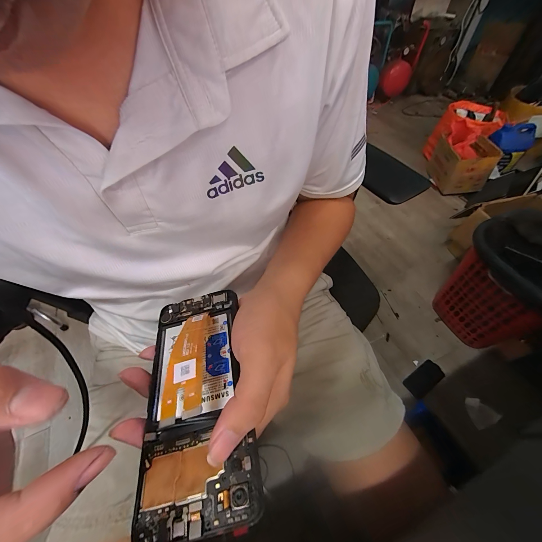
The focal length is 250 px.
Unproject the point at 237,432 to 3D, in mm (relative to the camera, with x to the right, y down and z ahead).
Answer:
(-20, 95, 144)

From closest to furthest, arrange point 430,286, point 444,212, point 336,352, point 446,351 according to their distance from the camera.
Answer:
point 336,352
point 446,351
point 430,286
point 444,212

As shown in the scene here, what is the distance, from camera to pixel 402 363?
84.2cm

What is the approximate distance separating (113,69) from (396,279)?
1.151 m

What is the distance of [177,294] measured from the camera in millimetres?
282

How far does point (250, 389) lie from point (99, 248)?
0.184m

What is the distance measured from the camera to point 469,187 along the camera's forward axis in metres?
1.256

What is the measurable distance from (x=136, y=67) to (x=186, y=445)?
23.5cm

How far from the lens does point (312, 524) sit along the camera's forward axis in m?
0.473

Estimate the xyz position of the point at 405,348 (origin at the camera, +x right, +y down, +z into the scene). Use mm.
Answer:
(476, 273, 869)

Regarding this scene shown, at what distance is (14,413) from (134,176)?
0.155m

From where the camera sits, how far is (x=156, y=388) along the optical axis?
18.2 cm

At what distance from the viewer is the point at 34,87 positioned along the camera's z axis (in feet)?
0.464

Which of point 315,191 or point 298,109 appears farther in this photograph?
point 315,191

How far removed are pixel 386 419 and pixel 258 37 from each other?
422mm

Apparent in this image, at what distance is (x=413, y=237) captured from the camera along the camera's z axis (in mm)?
1166

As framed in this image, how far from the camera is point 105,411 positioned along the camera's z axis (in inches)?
12.53

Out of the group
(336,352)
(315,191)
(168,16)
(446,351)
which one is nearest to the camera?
(168,16)

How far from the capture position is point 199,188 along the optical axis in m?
0.205

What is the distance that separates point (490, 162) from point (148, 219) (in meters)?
1.578

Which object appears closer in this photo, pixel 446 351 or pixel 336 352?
pixel 336 352

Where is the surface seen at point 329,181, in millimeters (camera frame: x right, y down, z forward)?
(72, -110, 304)

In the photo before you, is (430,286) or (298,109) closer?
(298,109)
